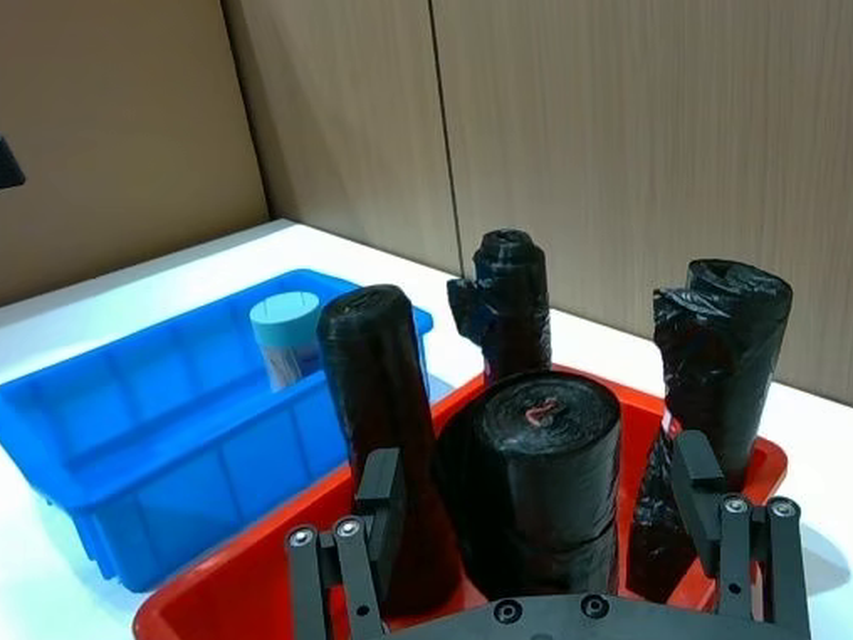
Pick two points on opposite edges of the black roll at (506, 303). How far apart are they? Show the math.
Real size ≈ 5.2 cm
Opposite edges: (455, 317), (546, 293)
Size in pixels = √((546 − 455)² + (317 − 293)²) = 94 px
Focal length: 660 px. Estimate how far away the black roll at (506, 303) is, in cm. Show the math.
Depth = focal length × real size ÷ size in pixels = 660 × 5.2 ÷ 94 = 36.5 cm
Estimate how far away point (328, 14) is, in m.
0.734
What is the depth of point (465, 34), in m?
0.604
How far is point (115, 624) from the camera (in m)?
0.338
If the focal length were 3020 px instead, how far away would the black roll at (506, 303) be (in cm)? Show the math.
Depth = focal length × real size ÷ size in pixels = 3020 × 5.2 ÷ 94 = 167.1 cm
